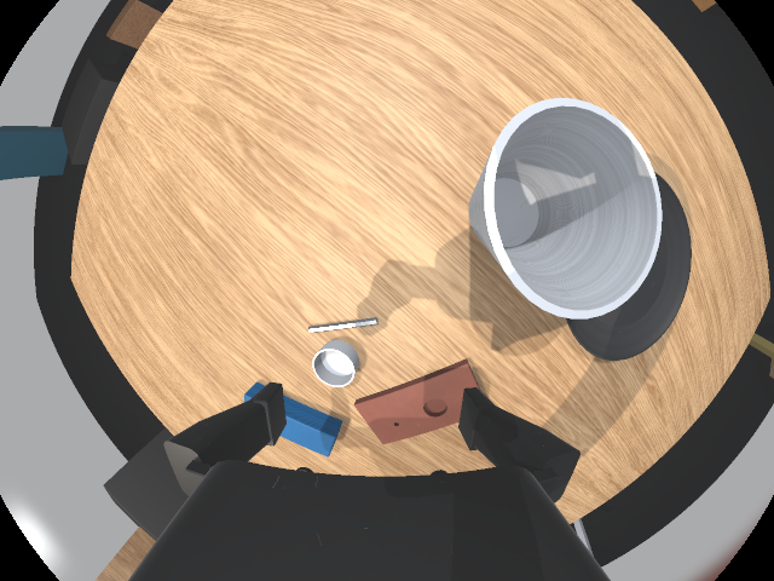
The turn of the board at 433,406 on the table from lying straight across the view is 28 deg.
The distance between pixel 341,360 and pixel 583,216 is 0.19 metres.
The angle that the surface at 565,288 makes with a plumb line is 6 deg.
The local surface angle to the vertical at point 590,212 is 6 deg.
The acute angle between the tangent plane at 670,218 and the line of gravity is 65 deg.
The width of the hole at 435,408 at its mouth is 0.02 metres.
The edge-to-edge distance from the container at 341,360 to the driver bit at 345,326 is 0.01 metres.
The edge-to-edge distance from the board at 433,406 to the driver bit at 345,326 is 0.05 metres.
